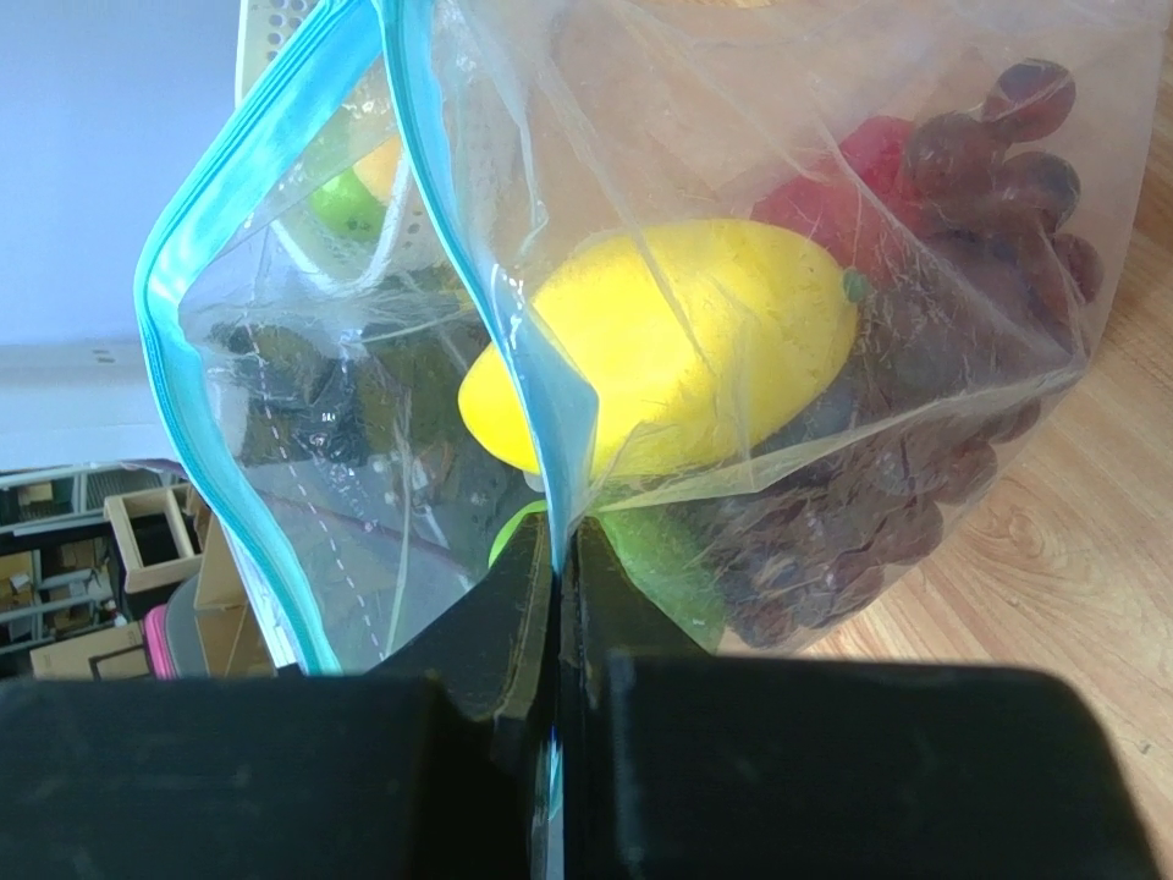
The red fruit at (1031,99) is roughly 24 mm across.
